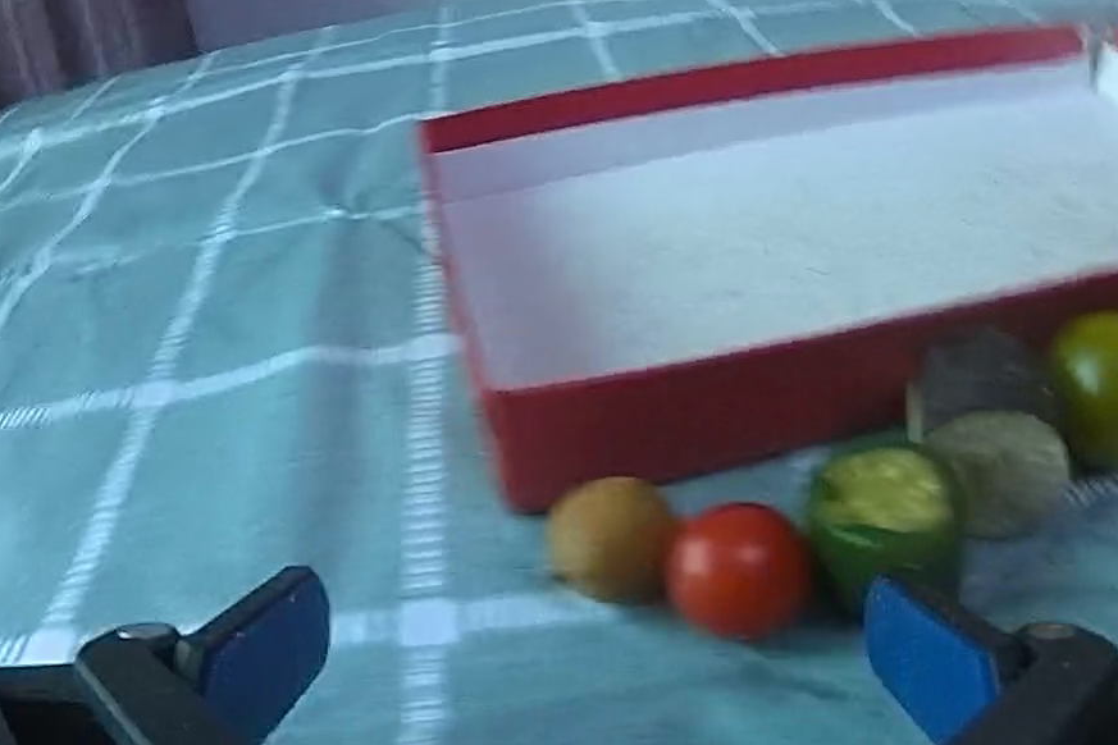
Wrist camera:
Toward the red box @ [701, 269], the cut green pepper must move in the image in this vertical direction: up.
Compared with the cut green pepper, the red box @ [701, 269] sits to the left in the photo.
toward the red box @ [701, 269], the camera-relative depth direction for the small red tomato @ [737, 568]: farther
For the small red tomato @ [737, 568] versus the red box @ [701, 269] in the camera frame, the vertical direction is down.
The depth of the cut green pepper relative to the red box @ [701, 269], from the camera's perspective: closer.
